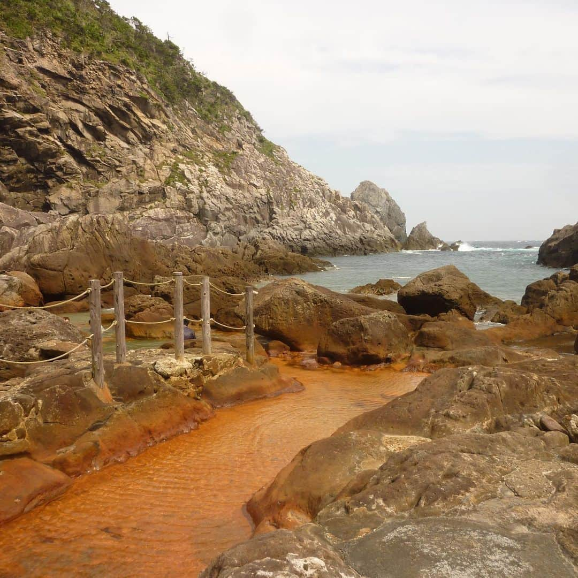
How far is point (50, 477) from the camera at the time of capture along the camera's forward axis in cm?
547

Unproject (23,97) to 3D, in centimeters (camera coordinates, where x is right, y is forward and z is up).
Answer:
(-2118, 3759, 1525)

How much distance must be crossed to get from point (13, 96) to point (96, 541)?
138ft

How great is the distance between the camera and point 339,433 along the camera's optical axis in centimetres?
548

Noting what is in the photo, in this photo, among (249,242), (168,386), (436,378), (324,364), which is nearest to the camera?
(436,378)

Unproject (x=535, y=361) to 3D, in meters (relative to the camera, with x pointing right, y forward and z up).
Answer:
(3.72, 7.11, -1.09)

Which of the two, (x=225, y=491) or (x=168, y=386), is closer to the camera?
(x=225, y=491)

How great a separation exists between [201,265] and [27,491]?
24099 mm

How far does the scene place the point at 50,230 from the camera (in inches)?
937

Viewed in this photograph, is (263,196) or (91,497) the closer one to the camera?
(91,497)

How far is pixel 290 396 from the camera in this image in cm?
908

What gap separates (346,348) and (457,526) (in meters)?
8.61

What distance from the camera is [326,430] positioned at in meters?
7.32

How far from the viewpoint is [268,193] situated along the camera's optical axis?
2095 inches

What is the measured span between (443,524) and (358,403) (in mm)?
5913

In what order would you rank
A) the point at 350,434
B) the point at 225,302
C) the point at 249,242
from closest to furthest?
the point at 350,434 < the point at 225,302 < the point at 249,242

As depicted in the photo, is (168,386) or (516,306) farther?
(516,306)

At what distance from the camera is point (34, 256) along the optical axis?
67.5ft

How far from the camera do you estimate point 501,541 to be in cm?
263

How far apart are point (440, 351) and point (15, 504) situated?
30.5 ft

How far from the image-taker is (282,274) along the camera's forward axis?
3797 centimetres

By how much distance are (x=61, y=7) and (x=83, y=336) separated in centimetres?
4830

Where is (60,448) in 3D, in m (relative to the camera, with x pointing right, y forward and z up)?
(-2.92, 6.02, -2.03)
